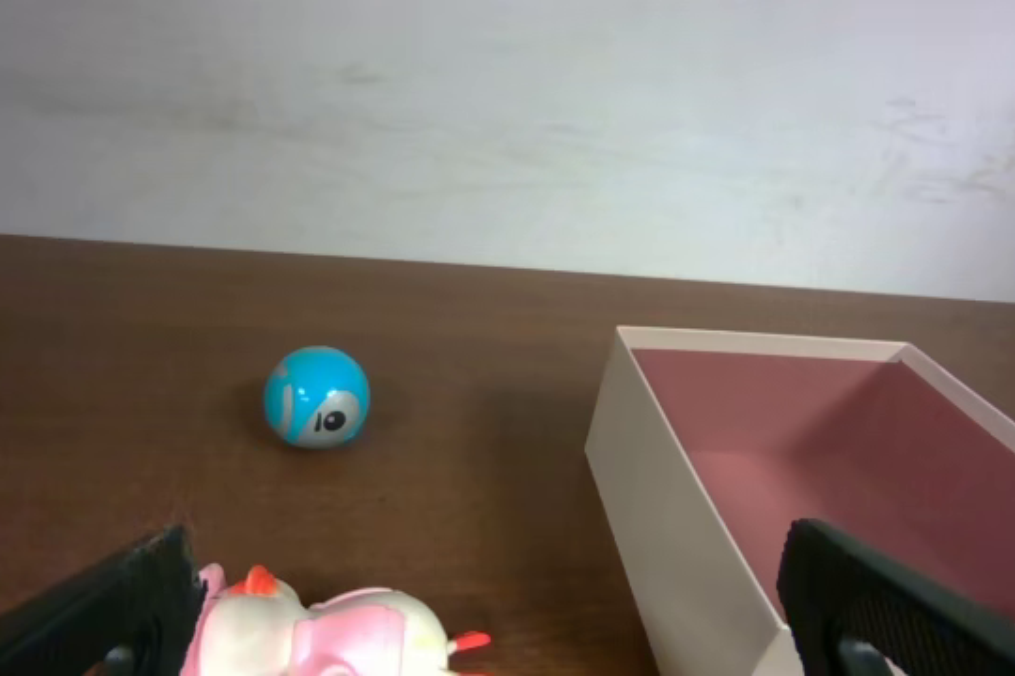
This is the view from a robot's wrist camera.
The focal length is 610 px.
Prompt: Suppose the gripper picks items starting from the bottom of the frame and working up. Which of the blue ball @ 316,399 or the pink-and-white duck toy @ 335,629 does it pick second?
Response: The blue ball

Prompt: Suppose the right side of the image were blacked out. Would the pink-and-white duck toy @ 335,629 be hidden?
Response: No

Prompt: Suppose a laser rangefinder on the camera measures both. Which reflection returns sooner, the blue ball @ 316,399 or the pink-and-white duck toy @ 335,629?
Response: The pink-and-white duck toy

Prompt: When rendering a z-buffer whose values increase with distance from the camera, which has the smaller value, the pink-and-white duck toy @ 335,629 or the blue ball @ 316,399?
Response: The pink-and-white duck toy

